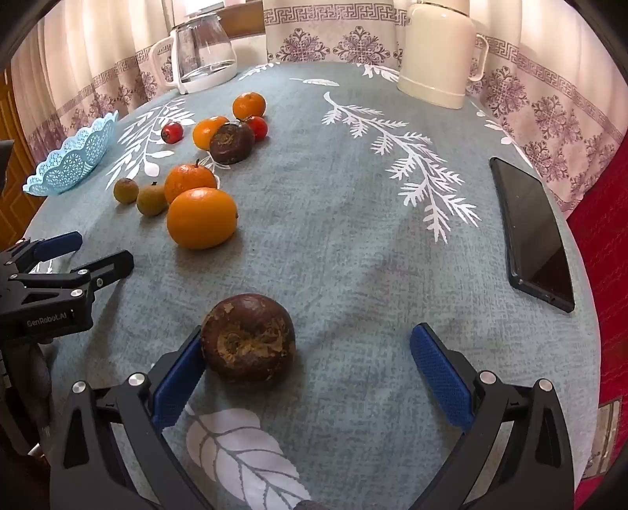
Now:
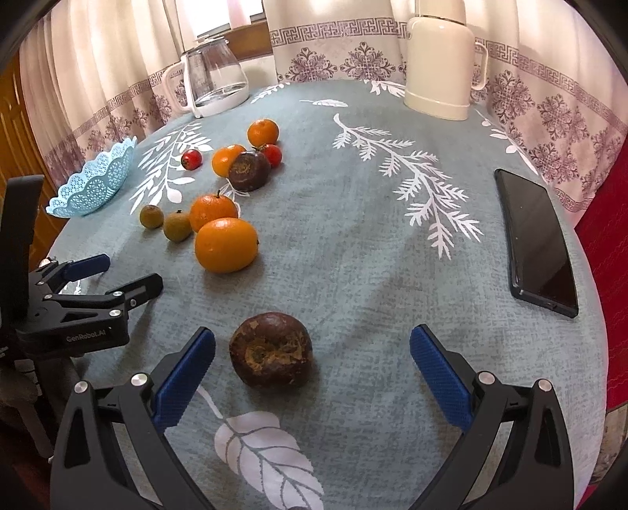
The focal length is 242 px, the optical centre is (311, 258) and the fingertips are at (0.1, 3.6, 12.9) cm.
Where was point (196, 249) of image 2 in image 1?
[168, 221]
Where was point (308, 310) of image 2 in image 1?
[291, 293]
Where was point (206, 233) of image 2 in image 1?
[180, 203]
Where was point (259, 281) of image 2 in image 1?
[237, 259]
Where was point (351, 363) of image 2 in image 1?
[341, 356]
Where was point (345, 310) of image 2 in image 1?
[334, 294]
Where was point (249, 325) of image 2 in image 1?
[223, 308]
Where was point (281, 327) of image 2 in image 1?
[259, 313]
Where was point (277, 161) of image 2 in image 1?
[262, 134]
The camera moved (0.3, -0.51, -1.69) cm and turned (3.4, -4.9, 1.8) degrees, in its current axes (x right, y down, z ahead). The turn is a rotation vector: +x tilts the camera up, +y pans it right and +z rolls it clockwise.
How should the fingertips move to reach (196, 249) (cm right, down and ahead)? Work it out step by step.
In image 1: (168, 221)
Lens distortion: too large to triangulate
Estimated depth ≈ 15.3 cm
Right of the camera ≈ -7.9 cm
Down from the camera ≈ -0.6 cm
Offset = (right, down, depth) - fingertips = (-7.9, -0.6, 15.3) - (0.1, 3.6, 12.9) = (-8.0, -4.2, 2.4) cm
Would closing now pinch that exact spot? no
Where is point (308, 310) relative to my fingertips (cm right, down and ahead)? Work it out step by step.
In image 1: (291, 293)
Lens distortion: small
With the camera's turn undone = (291, 293) rotated by (-3.4, 4.9, -1.8) degrees = (313, 308)
Parallax in x = 313 - 308 = 5 px, too small to triangulate
Estimated depth ≈ 13.9 cm
Right of the camera = (x - centre x) · depth / focal length = (308 - 311) · 13.9 / 242 = -0.2 cm
Down from the camera = (y - centre y) · depth / focal length = (310 - 258) · 13.9 / 242 = 3.0 cm
Offset = (right, down, depth) - fingertips = (-0.2, 3.0, 13.9) - (0.1, 3.6, 12.9) = (-0.3, -0.6, 1.0) cm
Would closing now pinch that exact spot? maybe
